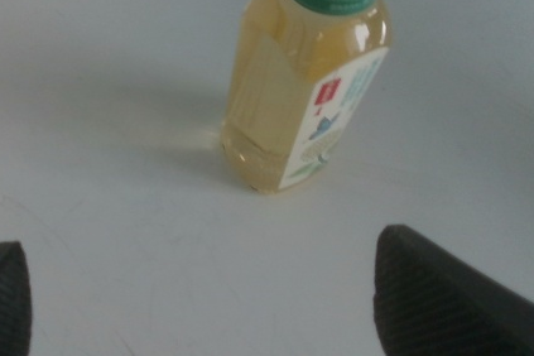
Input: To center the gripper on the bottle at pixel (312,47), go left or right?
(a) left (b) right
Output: (b)
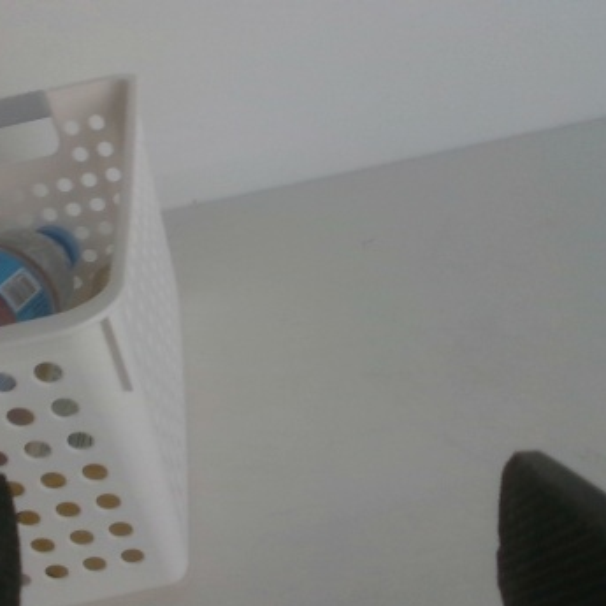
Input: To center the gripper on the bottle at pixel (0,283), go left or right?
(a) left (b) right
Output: (a)
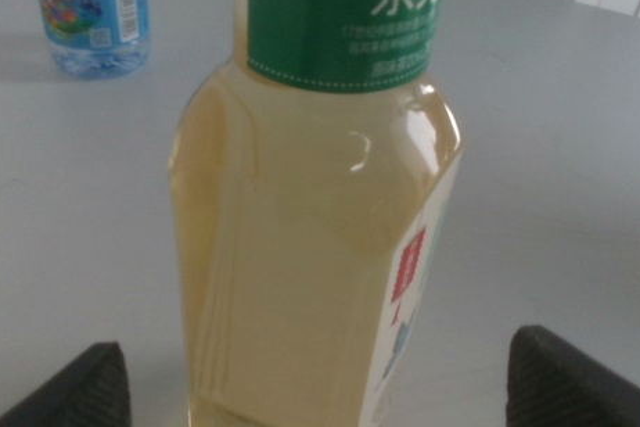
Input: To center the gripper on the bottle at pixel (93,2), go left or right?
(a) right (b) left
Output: (b)
